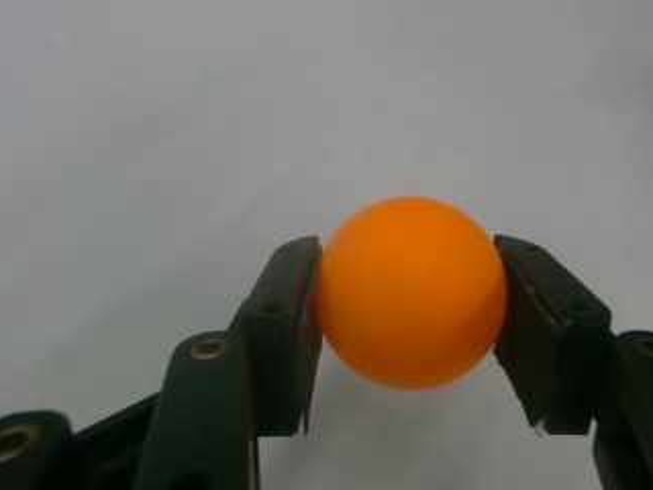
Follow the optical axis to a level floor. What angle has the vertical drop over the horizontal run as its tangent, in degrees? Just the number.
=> 62
